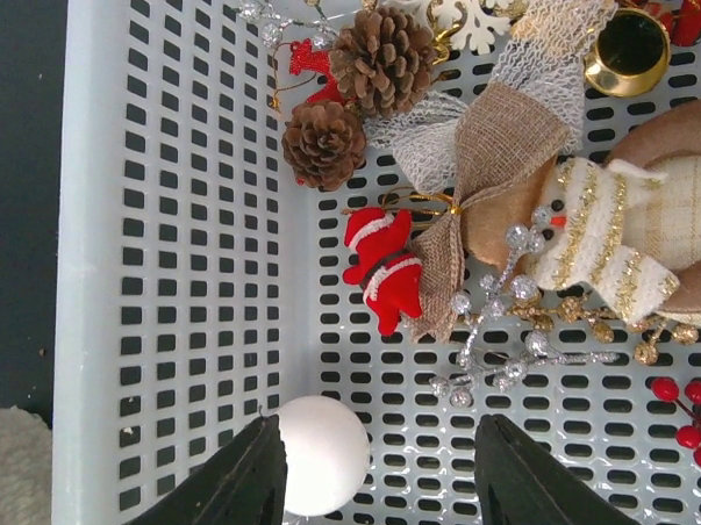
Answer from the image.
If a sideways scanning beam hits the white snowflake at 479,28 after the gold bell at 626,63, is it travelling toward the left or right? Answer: Left.
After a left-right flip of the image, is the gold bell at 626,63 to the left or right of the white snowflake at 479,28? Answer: Left.
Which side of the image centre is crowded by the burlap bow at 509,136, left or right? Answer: Right.
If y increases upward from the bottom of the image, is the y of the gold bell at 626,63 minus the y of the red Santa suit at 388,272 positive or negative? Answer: Positive.
